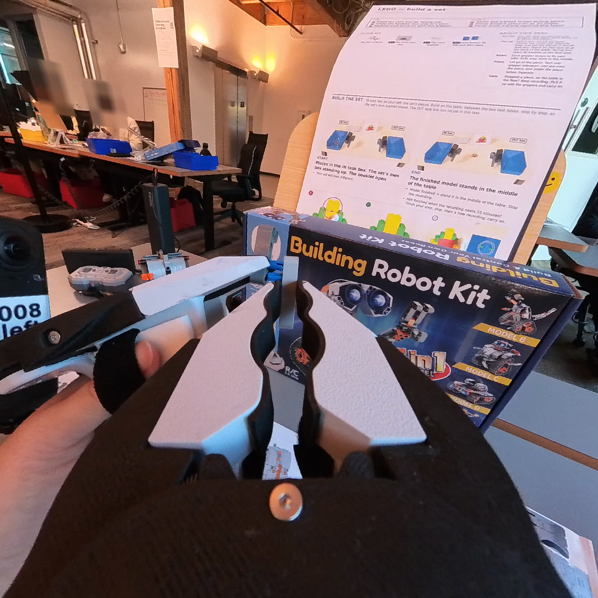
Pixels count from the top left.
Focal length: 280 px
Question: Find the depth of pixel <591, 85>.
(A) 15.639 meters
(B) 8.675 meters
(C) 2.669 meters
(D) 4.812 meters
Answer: (C) 2.669 meters

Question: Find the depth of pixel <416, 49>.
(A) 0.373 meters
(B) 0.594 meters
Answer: (A) 0.373 meters

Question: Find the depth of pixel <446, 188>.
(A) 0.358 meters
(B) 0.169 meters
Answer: (A) 0.358 meters

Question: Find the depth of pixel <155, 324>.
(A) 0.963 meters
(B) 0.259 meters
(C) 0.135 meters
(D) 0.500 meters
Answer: (C) 0.135 meters

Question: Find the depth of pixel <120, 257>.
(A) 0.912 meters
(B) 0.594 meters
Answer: (B) 0.594 meters

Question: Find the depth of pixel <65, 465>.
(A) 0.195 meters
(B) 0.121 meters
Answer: (B) 0.121 meters

